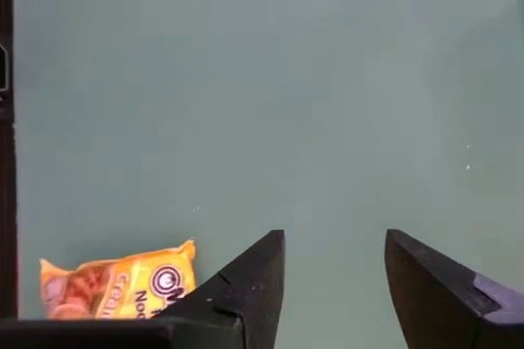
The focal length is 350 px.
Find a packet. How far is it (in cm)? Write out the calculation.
Position in the image: (116, 288)
Endpoints: (42, 296), (193, 275)
Span in the image = √((193 - 42)² + (296 - 275)²) = 152 px
Real span ≈ 11.2 cm
Depth = focal length × real span / span in the image = 350 × 11.2 / 152 = 25.8 cm
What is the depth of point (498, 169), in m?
0.276
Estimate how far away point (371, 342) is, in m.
0.271
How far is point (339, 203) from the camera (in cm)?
28.4
